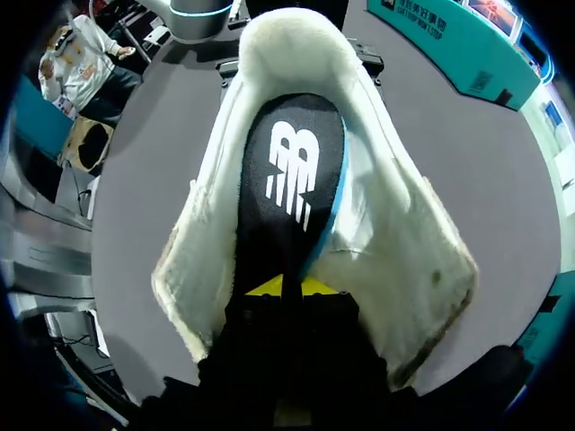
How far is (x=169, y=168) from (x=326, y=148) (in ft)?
0.575

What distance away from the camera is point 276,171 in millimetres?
105

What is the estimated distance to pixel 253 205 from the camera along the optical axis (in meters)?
0.104

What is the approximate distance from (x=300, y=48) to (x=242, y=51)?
0.026m

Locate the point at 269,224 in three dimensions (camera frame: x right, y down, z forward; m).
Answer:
(-0.012, 0.009, 0.102)

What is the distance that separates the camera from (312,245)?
104mm

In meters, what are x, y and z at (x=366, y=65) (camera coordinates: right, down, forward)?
(0.056, -0.106, 0.105)

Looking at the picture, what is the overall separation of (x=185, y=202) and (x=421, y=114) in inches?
10.59

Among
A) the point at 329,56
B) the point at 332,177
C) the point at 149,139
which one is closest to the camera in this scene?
the point at 329,56

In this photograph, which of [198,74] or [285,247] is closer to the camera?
[285,247]

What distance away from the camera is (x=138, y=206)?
0.568ft

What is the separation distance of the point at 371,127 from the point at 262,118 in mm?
65

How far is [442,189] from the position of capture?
13.7cm

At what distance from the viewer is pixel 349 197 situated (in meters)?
0.101

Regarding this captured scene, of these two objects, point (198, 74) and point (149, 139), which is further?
point (198, 74)

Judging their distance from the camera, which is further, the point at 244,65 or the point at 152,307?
the point at 152,307

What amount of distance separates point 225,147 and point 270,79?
0.148 feet

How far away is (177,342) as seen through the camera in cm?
12.6

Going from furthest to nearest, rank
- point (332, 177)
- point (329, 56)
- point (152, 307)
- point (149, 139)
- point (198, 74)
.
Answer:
point (198, 74) → point (149, 139) → point (152, 307) → point (332, 177) → point (329, 56)

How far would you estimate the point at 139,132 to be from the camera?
21.2 cm

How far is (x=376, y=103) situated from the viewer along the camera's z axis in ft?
0.219

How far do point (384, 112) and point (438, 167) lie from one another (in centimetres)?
13.0

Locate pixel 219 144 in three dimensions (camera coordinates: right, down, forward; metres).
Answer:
(-0.030, -0.027, 0.074)
